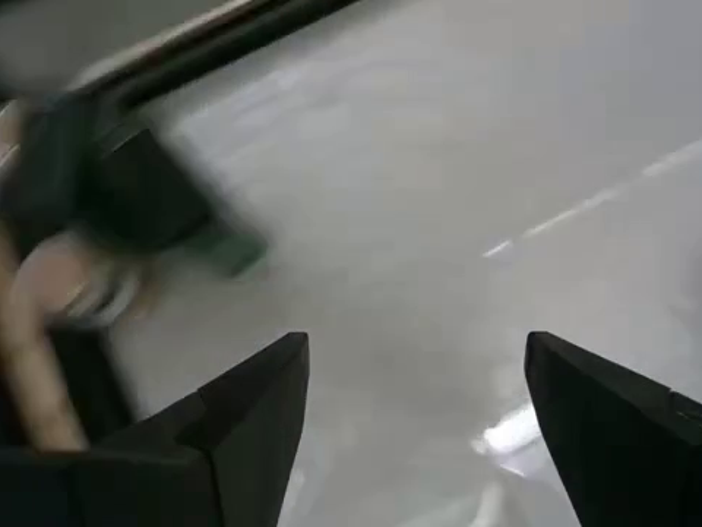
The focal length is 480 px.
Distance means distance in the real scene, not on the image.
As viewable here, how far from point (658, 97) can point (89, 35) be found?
35.5cm

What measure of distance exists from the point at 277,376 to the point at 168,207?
0.508ft

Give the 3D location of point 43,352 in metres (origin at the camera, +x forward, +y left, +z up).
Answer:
(0.268, 0.169, -0.049)

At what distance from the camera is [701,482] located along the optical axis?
54 mm

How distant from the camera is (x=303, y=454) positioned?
9.85 inches

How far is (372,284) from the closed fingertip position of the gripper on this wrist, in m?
0.157

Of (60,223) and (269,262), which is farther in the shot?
(269,262)

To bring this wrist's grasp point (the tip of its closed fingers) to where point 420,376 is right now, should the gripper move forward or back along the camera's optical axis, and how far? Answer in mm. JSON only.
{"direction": "forward", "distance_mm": 145}

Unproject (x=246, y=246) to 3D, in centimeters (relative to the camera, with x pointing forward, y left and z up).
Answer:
(26.8, 5.8, 0.9)

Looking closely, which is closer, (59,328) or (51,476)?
(51,476)

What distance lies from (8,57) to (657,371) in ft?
1.418

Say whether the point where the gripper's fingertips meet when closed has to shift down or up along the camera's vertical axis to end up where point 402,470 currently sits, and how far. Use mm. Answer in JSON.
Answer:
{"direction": "down", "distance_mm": 88}

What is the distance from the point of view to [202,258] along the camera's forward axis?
274 mm

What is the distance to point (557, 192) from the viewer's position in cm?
26.8

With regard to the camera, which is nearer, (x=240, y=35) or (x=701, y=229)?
(x=701, y=229)

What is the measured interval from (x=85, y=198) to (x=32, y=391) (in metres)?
0.130

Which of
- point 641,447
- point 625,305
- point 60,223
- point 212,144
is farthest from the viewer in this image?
point 212,144

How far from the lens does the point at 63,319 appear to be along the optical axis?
226mm

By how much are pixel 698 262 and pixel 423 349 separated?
162mm

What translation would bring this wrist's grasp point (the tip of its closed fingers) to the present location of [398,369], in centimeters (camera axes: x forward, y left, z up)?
(14.6, -1.0, -3.7)

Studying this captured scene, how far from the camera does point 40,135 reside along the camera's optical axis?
0.683 ft

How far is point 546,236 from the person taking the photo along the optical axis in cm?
26.3

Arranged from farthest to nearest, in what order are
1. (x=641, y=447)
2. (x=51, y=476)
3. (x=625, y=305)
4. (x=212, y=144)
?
(x=212, y=144) → (x=625, y=305) → (x=641, y=447) → (x=51, y=476)

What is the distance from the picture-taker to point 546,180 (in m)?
0.270

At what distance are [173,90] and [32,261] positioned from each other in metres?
0.138

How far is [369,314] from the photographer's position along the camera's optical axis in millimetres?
262

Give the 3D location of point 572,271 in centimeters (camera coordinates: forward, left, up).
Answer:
(25.8, -12.4, -0.5)
